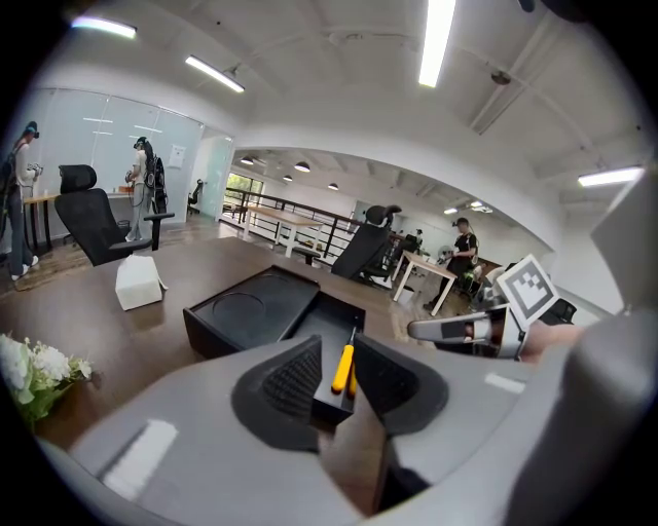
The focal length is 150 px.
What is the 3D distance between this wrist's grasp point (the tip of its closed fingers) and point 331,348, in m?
0.207

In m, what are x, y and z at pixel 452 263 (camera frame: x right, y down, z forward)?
(2.085, 0.054, 2.291)

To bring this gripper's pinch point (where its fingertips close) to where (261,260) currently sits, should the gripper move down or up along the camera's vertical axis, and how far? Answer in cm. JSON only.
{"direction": "up", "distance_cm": 5.3}

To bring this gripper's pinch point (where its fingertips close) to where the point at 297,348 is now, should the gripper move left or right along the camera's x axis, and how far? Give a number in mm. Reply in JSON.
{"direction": "left", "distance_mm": 29}

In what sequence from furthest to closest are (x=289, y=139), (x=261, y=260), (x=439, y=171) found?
(x=289, y=139) → (x=439, y=171) → (x=261, y=260)

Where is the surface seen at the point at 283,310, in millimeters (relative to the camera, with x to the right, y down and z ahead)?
(-84, 86, 250)

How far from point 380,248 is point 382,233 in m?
0.102

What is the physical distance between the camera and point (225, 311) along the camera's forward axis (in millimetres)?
197

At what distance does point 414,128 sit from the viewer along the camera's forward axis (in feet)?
6.133

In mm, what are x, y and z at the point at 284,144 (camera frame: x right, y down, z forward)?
(-989, -2382, 2653)

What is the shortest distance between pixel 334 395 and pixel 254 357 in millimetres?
203

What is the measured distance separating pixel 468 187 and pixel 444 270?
1.392 meters

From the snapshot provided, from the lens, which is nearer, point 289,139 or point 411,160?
point 411,160

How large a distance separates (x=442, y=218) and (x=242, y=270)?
4.712m

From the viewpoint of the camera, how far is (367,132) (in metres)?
2.117

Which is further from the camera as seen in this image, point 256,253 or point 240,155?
point 240,155

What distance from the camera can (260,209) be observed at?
221.9 centimetres

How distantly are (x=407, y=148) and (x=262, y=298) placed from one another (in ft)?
9.338

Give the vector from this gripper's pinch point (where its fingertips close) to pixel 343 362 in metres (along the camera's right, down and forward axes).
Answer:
(0.012, 0.126, 0.134)

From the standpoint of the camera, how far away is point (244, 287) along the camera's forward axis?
0.879ft

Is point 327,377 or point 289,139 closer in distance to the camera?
point 327,377

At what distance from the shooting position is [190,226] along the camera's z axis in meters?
2.648

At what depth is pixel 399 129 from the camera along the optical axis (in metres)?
1.951

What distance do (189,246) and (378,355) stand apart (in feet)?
2.252

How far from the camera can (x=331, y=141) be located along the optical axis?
234.2 cm

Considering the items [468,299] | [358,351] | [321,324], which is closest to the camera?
[358,351]

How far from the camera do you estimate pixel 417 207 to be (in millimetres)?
3726
